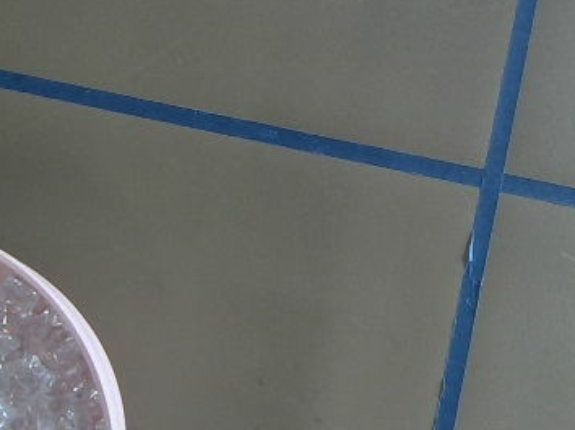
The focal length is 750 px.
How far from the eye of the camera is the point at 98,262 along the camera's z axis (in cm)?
40.3

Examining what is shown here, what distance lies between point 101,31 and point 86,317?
0.505 ft

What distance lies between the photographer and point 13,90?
41.5cm

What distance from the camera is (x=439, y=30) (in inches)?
15.64

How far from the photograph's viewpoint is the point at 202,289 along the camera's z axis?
15.64 inches

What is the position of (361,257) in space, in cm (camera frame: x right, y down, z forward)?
(3.9, 2.2, 39.1)

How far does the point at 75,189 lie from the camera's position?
40.8 cm

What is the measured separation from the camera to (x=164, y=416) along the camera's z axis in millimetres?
393

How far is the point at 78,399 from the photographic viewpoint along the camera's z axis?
0.36 meters

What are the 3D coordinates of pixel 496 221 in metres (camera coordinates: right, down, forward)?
(0.109, 0.003, 0.386)

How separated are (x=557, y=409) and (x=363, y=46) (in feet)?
0.70

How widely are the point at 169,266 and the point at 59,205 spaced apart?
6.8cm

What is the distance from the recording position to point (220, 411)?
0.39 m

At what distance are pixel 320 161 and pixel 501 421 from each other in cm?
16.2

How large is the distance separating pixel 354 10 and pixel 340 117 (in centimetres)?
6.0

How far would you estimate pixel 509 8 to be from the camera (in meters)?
0.40

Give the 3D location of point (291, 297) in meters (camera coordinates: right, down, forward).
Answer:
(0.002, 0.043, 0.393)

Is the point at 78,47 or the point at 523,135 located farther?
the point at 78,47

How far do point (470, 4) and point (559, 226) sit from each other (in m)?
0.13
